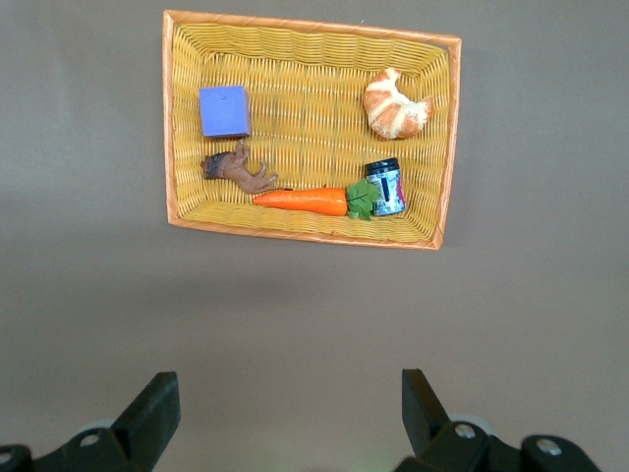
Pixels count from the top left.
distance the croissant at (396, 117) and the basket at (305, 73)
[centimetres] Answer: roughly 15.3cm
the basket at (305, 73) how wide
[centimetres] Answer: roughly 39.3cm
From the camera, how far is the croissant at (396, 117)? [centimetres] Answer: roughly 52.2cm
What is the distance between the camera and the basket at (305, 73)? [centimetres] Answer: roughly 55.9cm
